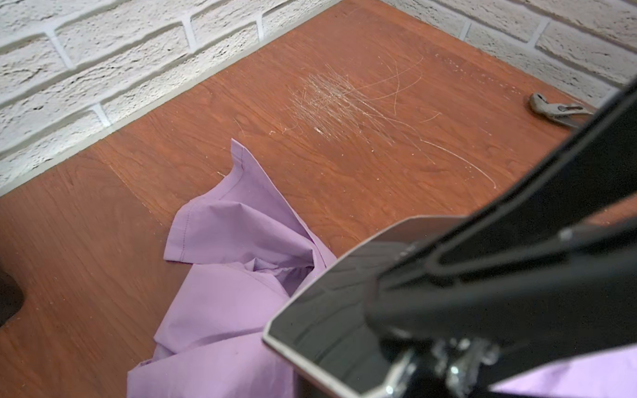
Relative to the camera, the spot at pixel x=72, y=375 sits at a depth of 26.4 centimeters.
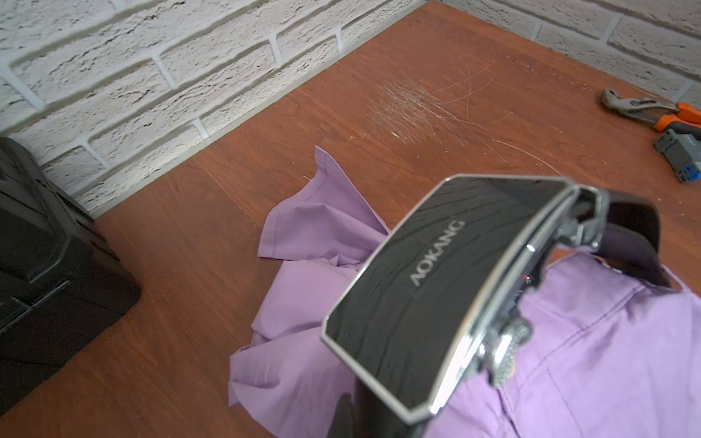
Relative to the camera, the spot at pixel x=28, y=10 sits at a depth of 32.3 centimeters.
